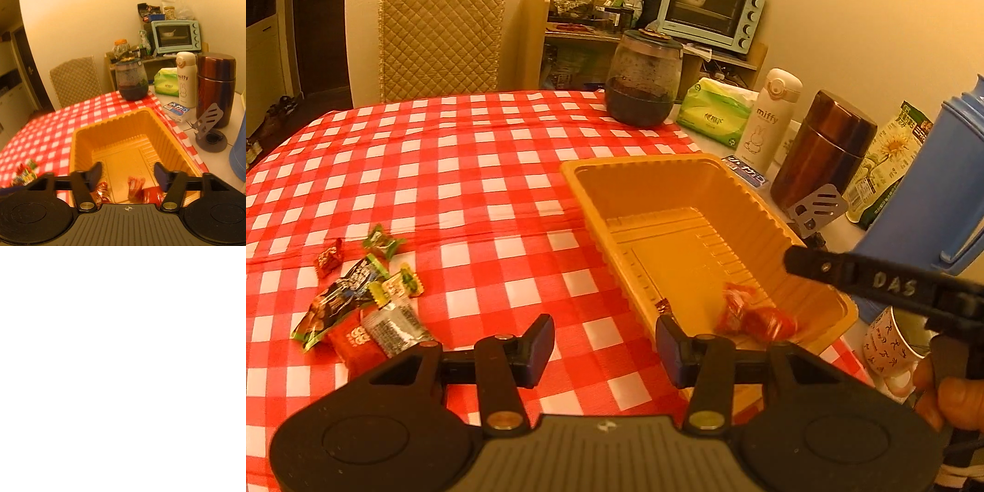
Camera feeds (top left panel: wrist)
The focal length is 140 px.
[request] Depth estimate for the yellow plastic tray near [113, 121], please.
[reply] 14.2 inches
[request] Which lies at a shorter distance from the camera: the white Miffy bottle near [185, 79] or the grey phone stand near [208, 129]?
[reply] The grey phone stand
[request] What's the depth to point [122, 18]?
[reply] 43.1 inches
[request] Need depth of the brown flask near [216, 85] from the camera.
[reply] 11.0 inches
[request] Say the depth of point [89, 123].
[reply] 19.7 inches
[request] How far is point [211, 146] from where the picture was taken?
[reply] 11.3 inches
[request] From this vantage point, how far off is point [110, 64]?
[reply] 42.1 inches
